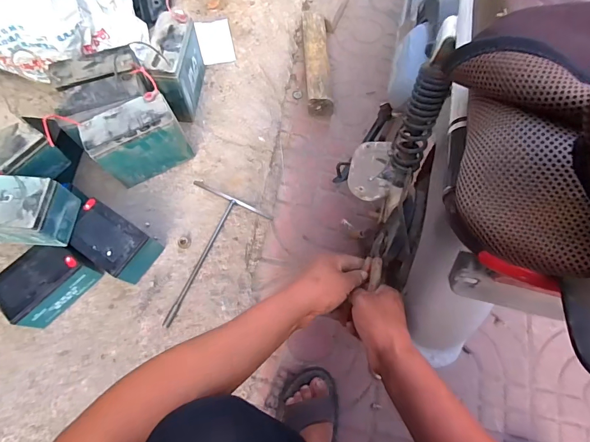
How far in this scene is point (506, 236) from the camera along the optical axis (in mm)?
227

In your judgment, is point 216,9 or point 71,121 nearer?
point 71,121

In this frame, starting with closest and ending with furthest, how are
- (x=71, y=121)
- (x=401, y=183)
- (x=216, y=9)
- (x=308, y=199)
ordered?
(x=401, y=183)
(x=71, y=121)
(x=308, y=199)
(x=216, y=9)

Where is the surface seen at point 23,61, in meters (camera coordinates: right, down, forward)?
(-0.639, -0.375, 0.856)

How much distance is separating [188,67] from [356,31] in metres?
0.543

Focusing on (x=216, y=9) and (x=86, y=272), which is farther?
(x=216, y=9)

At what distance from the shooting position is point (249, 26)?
1054 millimetres

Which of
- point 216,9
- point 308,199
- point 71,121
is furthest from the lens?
point 216,9

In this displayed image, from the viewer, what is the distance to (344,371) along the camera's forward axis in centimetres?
74.9

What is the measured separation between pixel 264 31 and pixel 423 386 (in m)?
1.013

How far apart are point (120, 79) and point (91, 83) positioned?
2.59 inches

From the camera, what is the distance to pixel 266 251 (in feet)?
2.730

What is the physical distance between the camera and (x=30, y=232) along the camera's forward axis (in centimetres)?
62.3

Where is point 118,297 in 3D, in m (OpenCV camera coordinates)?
(-0.364, 0.156, 0.748)

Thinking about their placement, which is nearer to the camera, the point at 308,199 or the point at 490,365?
the point at 490,365

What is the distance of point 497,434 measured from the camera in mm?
696

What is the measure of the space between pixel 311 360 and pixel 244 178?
0.434m

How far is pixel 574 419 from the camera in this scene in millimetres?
693

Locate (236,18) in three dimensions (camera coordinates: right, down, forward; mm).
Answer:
(-171, -590, 1057)

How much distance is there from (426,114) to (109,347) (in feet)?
2.309

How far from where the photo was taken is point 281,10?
107.3 centimetres

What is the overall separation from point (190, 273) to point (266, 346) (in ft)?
1.295

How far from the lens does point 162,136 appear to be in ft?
2.476
